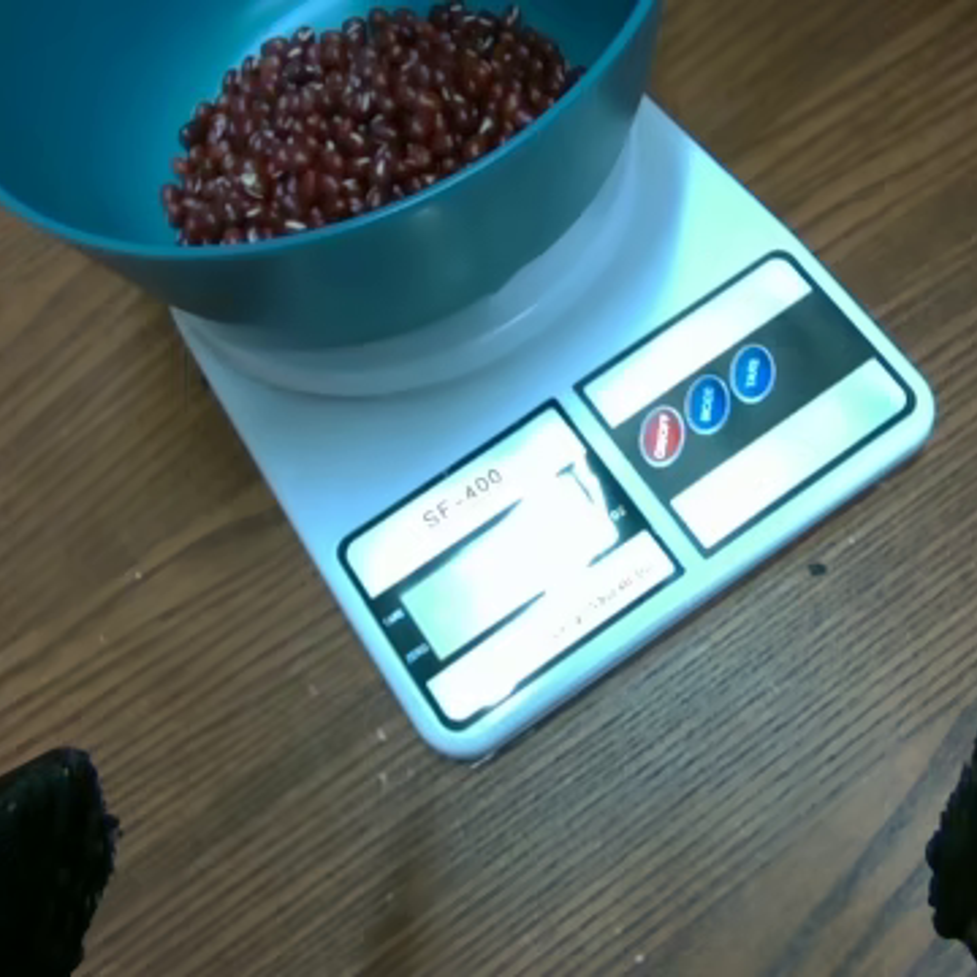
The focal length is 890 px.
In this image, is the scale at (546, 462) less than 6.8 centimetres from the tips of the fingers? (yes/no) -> no
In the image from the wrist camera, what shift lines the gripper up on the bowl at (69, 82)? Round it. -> 12 centimetres to the left and 7 centimetres up
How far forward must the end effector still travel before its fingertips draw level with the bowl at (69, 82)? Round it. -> 18 centimetres
